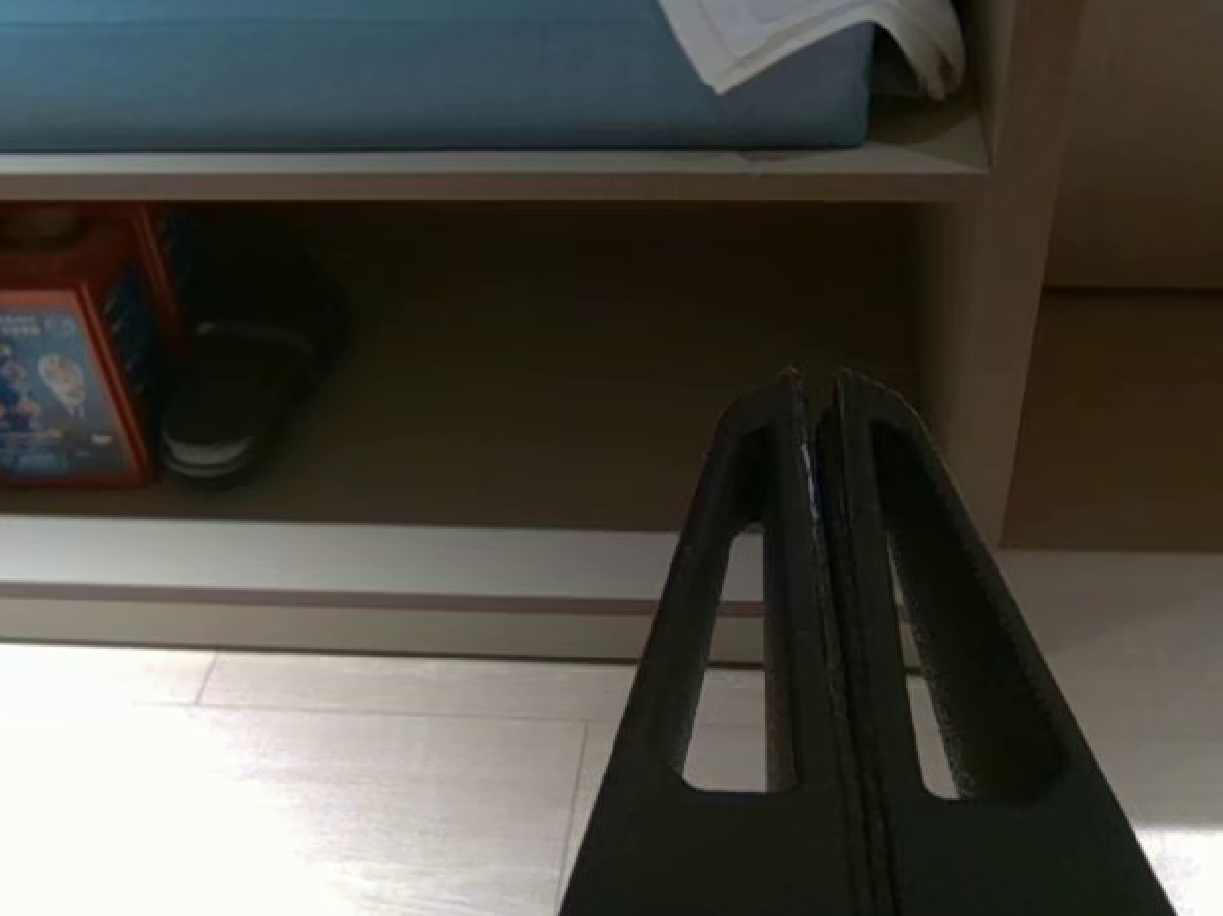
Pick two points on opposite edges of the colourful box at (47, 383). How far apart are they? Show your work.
Real span ≈ 19.9 cm
Endpoints: (23, 249), (66, 484)
Span in pixels = sqrt((66 - 23)^2 + (484 - 249)^2) = 239 px
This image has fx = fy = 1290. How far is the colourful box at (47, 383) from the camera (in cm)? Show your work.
Distance = focal length * real span / span in pixels = 1290 * 19.9 / 239 = 107.4 cm
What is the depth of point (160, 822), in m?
0.924
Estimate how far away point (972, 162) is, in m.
0.734
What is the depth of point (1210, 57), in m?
1.201
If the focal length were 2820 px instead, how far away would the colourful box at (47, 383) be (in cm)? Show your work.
Distance = focal length * real span / span in pixels = 2820 * 19.9 / 239 = 234.8 cm
